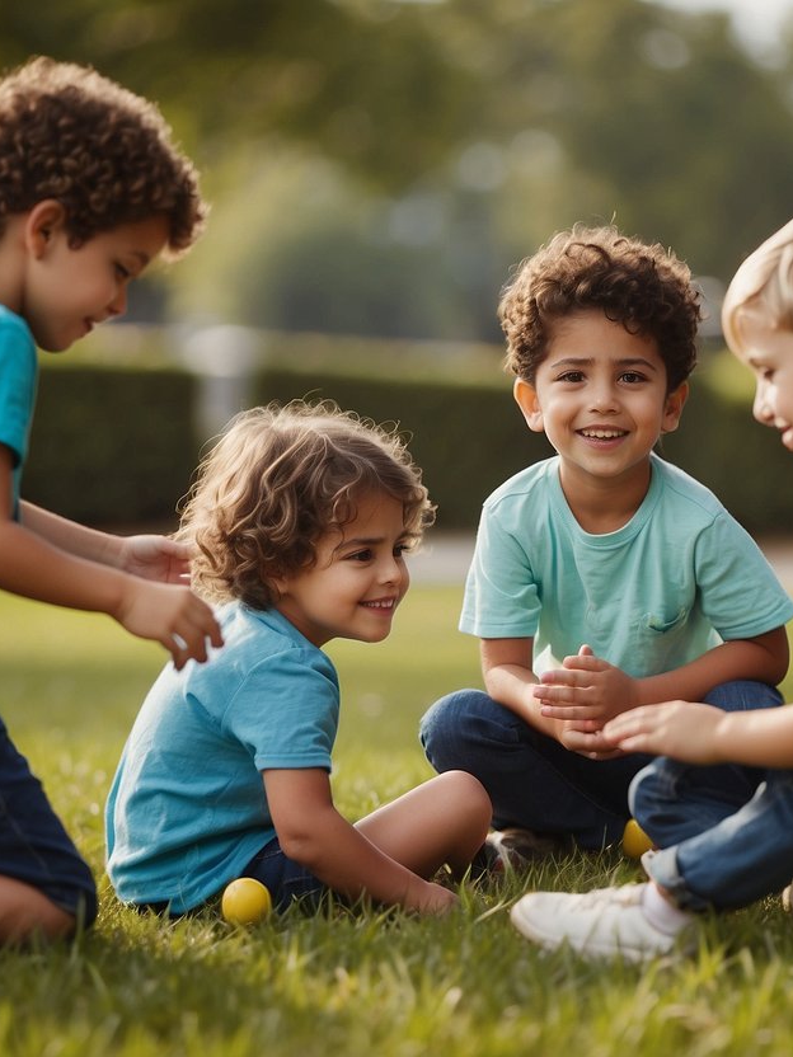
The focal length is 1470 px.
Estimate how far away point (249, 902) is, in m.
2.992
